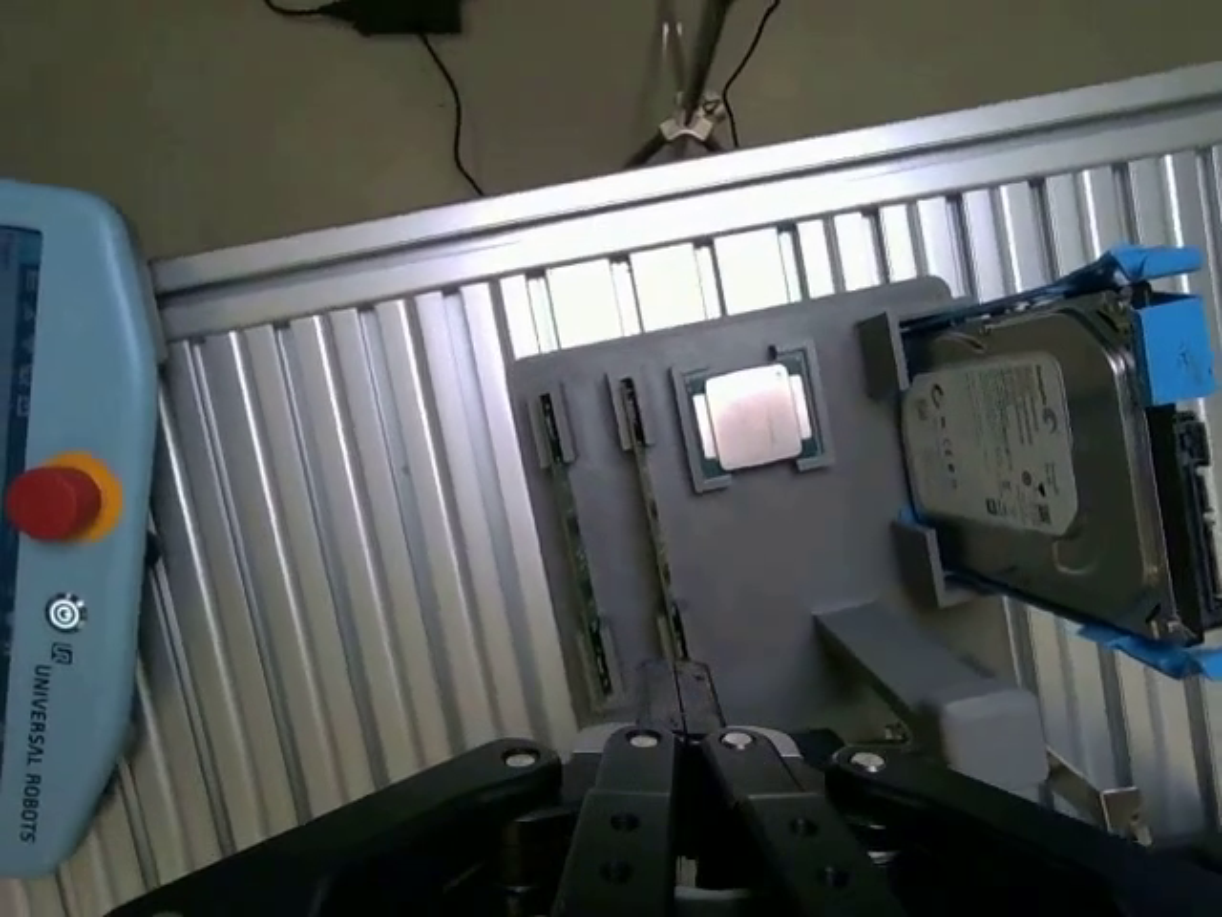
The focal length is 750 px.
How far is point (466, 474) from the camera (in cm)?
35.2
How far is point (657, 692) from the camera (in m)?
0.14
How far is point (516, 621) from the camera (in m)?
0.36
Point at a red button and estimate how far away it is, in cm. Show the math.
Position in the image: (52, 505)
Edges: (52, 467), (52, 539)
Size in the image = 539 - 467 = 72 px
Actual size: about 2.8 cm
Distance = focal length * actual size / size in the image = 750 * 2.8 / 72 = 29.2 cm
